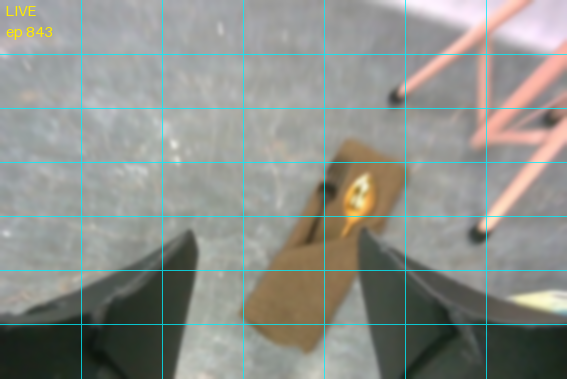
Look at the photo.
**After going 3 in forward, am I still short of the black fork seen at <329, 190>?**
yep

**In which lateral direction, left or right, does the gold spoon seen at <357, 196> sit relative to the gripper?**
right

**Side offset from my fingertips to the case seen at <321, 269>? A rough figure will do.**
right 2 in

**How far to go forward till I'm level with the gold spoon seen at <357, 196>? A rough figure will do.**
7 in

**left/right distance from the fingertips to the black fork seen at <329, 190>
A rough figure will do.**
right 2 in

